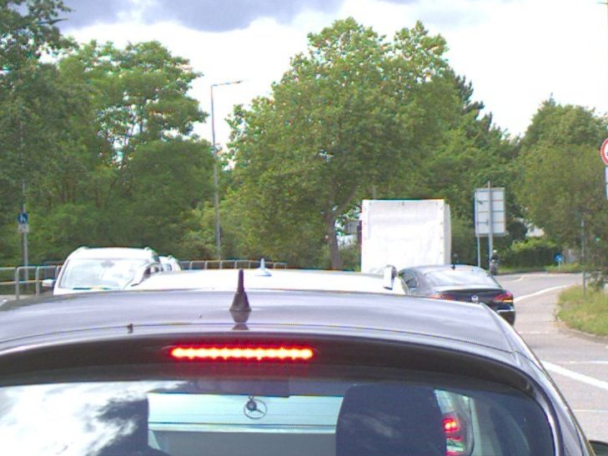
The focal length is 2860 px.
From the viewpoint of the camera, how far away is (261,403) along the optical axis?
5.11m

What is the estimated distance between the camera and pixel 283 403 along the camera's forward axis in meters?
5.10

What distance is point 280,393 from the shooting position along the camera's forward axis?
5145 mm

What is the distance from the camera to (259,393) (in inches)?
202

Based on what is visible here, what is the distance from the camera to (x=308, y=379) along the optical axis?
514 cm

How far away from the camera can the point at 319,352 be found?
208 inches
